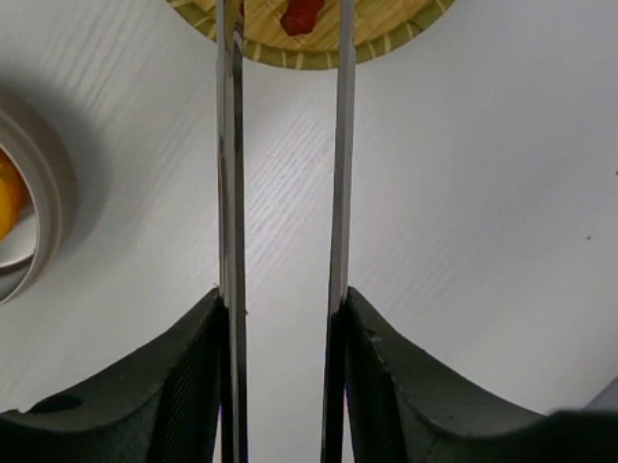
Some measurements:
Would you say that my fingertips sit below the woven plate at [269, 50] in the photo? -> yes
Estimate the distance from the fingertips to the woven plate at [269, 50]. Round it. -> 6 inches
